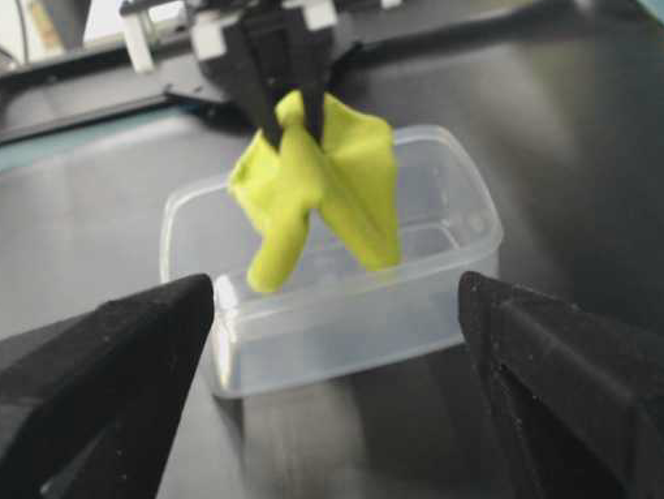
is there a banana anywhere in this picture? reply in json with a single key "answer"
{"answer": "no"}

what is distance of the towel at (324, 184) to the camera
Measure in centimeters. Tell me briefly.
42.2 centimeters, roughly.

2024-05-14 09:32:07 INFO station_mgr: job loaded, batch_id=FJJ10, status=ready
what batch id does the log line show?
the batch id is FJJ10.

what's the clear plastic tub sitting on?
a dark tabletop

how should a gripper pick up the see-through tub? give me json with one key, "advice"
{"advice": "grip it gently by the rim or opposite sides, and don't squeeze hard since thin plastic can flex"}

